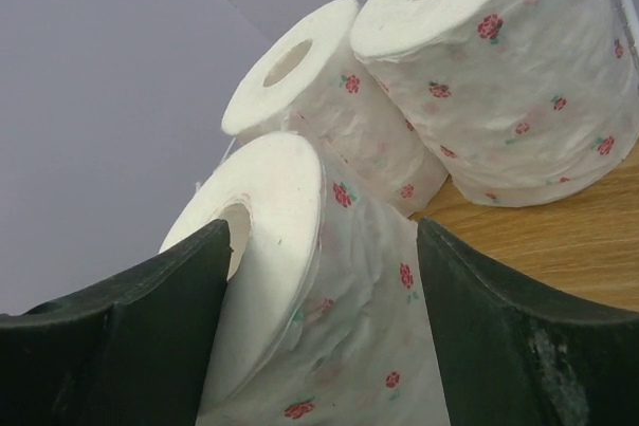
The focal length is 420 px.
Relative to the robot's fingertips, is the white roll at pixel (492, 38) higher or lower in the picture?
Higher
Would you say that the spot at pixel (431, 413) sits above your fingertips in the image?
No
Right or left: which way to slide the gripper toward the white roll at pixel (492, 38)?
Right
